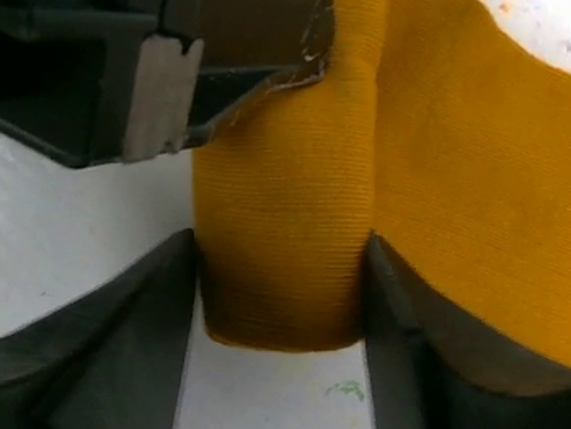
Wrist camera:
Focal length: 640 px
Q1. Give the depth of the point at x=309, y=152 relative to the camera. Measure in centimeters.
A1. 12.4 centimeters

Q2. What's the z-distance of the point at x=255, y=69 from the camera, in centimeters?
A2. 10.5 centimeters

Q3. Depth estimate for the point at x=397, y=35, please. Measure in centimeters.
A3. 15.3 centimeters

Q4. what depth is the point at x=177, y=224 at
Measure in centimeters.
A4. 15.4 centimeters

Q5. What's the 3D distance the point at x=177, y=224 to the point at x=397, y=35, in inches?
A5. 2.8 inches

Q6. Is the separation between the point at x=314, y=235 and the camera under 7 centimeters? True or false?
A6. false

